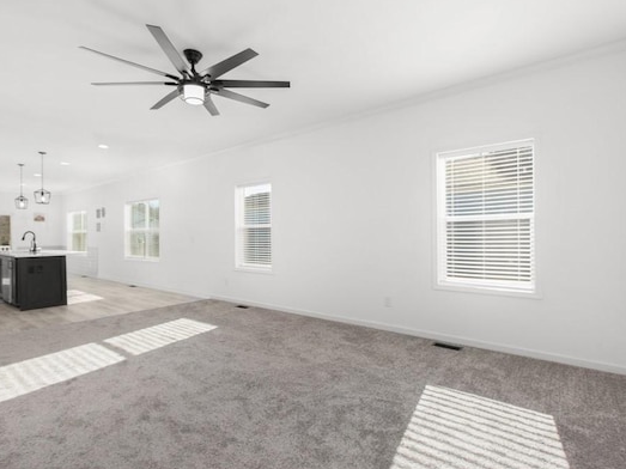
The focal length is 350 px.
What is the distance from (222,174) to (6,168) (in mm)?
5050

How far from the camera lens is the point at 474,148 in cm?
365

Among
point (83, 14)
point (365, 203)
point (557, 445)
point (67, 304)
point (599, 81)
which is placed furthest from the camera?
point (67, 304)

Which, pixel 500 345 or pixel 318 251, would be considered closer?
pixel 500 345

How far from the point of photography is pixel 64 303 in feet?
19.5

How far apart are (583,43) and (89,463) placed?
4.51 m

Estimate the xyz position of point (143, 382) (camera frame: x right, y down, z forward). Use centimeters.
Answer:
(-136, 119, 277)

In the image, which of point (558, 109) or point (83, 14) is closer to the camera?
point (83, 14)

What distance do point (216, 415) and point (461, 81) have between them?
12.3 feet

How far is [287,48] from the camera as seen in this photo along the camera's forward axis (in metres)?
2.97

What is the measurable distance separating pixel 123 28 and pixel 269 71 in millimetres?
1241

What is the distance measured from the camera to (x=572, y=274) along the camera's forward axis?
10.2 ft

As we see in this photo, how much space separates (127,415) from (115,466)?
537mm

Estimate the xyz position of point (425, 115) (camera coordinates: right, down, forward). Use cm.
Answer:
(128, -135, 398)

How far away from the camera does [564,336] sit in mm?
3124

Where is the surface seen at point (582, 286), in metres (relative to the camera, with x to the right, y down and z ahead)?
(2.36, 0.46, 3.06)

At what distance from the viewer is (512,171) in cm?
349

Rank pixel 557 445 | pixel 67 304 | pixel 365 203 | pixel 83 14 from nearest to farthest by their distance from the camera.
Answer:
pixel 557 445 → pixel 83 14 → pixel 365 203 → pixel 67 304

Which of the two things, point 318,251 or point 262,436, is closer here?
point 262,436

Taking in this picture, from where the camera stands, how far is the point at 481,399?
8.14 ft

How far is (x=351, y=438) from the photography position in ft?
6.58

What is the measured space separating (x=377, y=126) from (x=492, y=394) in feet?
10.3

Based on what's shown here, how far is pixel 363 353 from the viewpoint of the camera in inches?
136
